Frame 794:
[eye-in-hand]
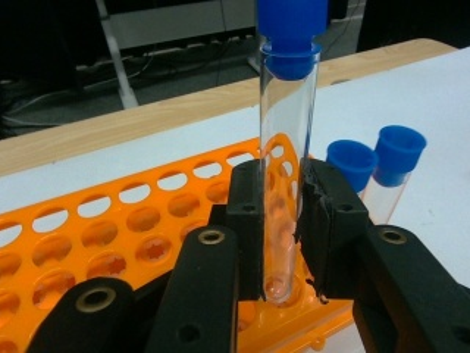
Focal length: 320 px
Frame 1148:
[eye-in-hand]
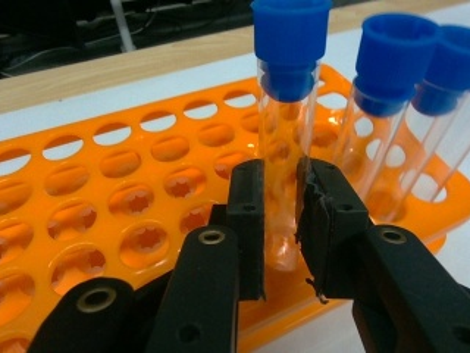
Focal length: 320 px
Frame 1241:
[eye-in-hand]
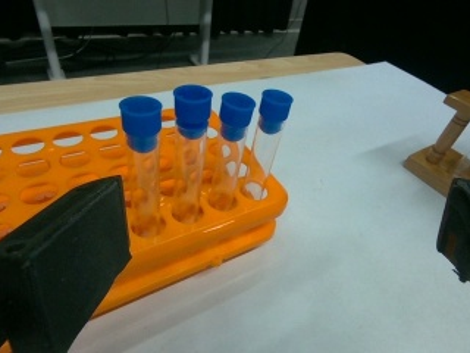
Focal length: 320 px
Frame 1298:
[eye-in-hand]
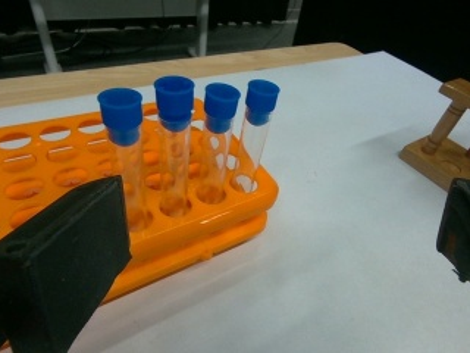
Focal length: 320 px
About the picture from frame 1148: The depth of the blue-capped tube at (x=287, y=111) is 67 mm.
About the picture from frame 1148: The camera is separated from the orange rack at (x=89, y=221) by 129 mm.
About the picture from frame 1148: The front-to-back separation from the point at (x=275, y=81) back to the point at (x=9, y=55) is 1519 mm.
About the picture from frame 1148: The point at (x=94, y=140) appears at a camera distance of 156 mm.
